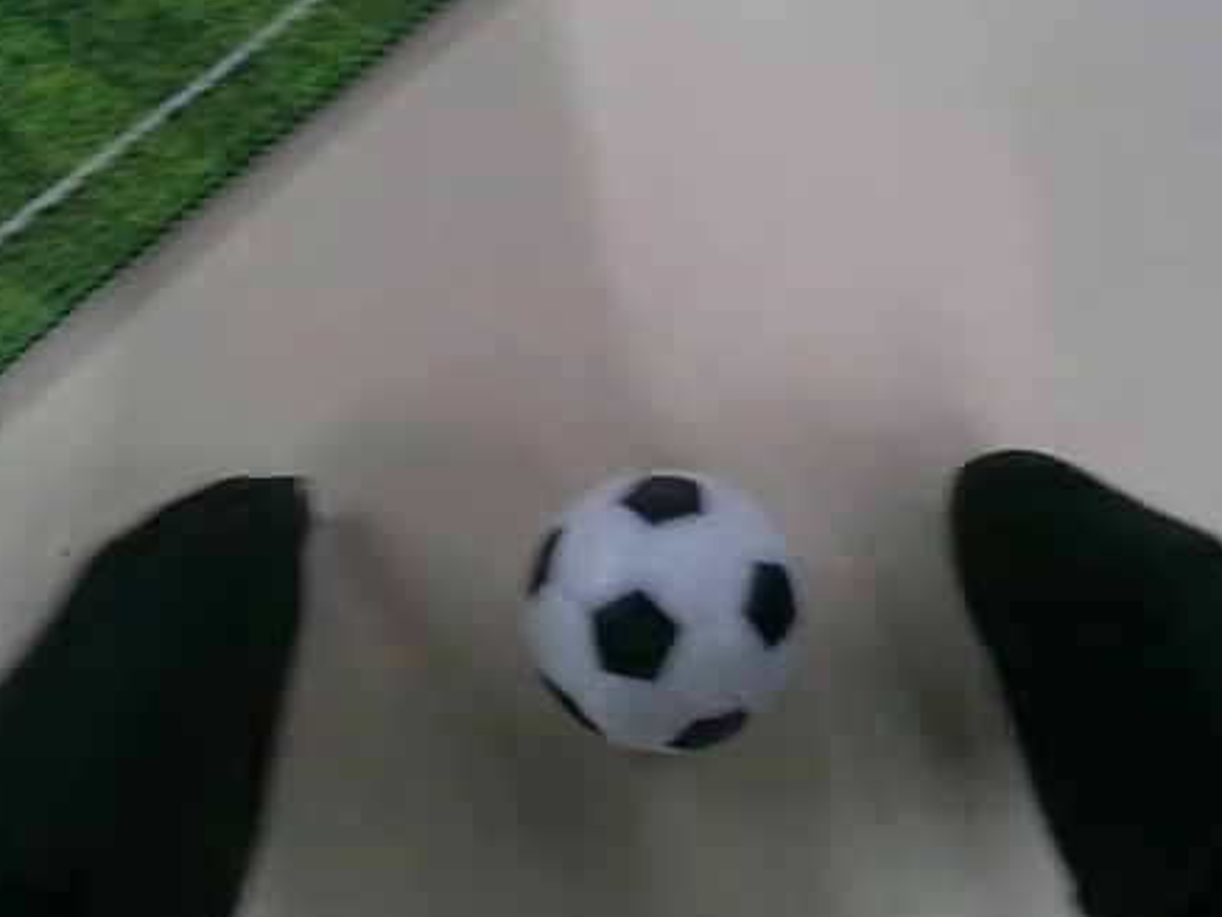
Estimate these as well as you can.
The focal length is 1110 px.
- Please work out how wide the soccer ball located at 658,602 is.
- Approx. 2.2 cm
- Estimate the distance from the camera to the soccer ball located at 658,602.
- Approx. 8.5 cm
